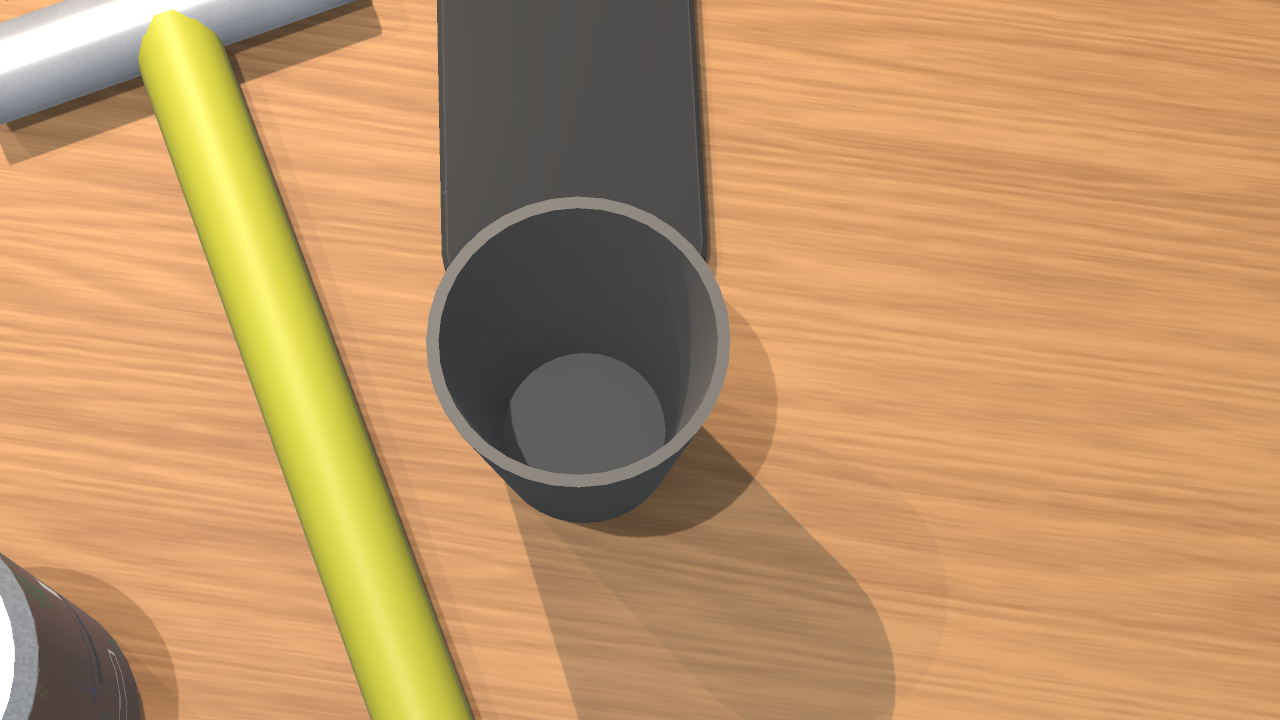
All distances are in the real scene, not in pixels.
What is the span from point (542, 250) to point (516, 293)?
0.73 inches

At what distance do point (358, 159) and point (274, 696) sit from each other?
0.512ft

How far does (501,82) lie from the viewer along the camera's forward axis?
1.986ft

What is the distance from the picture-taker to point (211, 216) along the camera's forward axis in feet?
1.89

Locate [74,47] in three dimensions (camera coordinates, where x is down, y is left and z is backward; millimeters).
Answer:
(-88, 159, -589)

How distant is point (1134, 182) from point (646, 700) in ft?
0.68

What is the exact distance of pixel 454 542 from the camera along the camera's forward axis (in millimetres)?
575

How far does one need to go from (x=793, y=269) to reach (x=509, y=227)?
118 mm

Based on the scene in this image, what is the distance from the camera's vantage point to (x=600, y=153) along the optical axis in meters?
0.60

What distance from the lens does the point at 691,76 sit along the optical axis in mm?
607

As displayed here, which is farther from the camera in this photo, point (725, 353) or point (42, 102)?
point (42, 102)

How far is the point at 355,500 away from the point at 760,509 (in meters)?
0.11

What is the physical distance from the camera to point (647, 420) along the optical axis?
58.1 cm

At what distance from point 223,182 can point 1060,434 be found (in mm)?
243

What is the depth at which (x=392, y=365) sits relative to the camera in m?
0.59

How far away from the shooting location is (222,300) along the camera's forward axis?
0.58 m

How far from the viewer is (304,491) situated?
0.56 meters

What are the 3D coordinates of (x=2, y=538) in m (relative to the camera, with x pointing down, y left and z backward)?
(0.049, 0.175, -0.574)

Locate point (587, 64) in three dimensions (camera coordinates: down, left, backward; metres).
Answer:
(-0.086, 0.015, -0.607)

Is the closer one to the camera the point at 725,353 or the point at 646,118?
the point at 725,353
